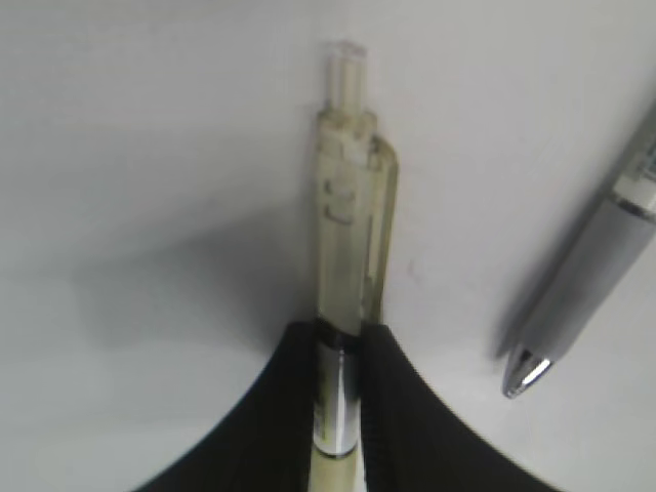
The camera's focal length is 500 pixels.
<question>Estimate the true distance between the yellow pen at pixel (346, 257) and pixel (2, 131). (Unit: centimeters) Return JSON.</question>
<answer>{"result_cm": 5.8}</answer>
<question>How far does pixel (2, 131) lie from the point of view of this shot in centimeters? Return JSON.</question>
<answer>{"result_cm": 7.7}</answer>
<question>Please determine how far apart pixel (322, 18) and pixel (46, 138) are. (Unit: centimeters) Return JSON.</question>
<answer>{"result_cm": 4.6}</answer>
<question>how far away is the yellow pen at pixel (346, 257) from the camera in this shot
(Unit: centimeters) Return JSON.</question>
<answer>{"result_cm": 9.2}</answer>
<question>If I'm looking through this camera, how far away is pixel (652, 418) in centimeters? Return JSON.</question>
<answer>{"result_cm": 13.7}</answer>
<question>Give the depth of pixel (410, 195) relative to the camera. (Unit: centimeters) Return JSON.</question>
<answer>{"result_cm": 9.2}</answer>
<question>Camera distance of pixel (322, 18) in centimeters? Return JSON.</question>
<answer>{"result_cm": 7.5}</answer>
